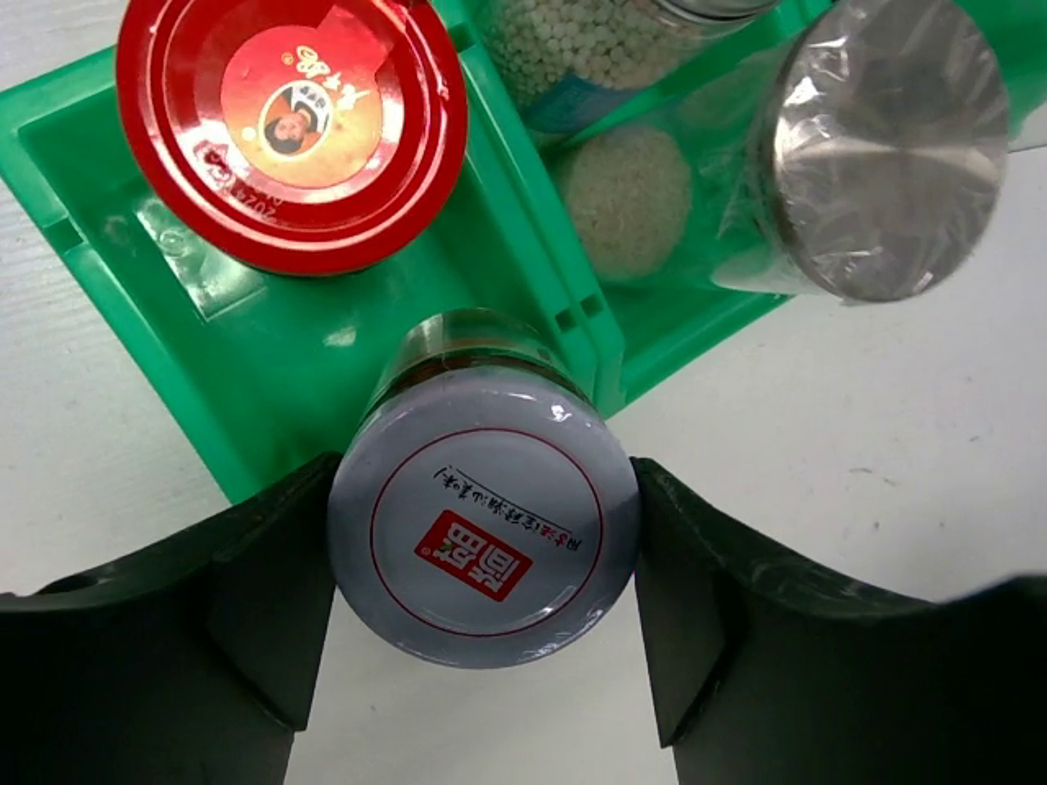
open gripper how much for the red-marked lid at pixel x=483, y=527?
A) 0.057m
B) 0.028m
A) 0.057m

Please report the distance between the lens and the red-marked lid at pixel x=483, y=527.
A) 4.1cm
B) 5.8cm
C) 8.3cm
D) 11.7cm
D) 11.7cm

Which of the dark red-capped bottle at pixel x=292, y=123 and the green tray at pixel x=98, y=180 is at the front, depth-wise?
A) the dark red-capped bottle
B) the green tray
A) the dark red-capped bottle

